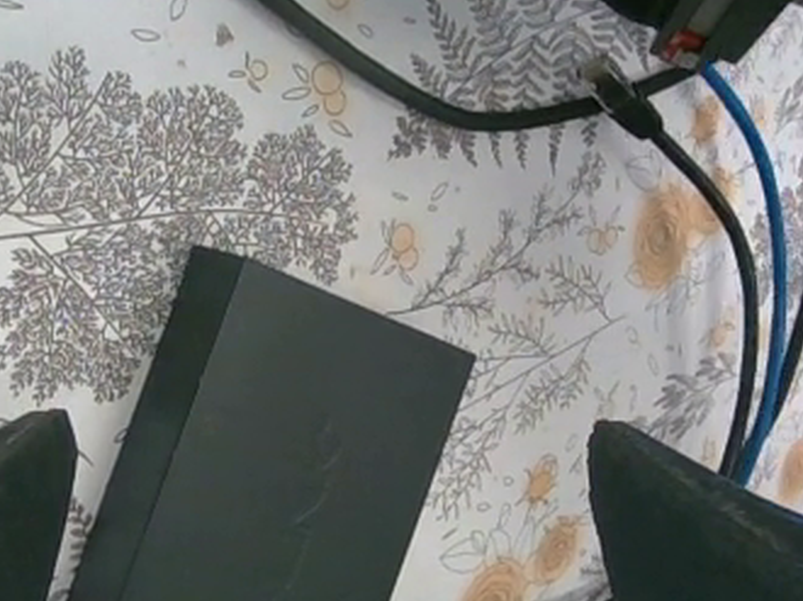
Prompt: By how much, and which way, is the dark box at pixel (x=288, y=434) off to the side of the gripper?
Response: left by 1.2 cm

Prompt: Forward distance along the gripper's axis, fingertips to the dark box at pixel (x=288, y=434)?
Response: 6.5 cm

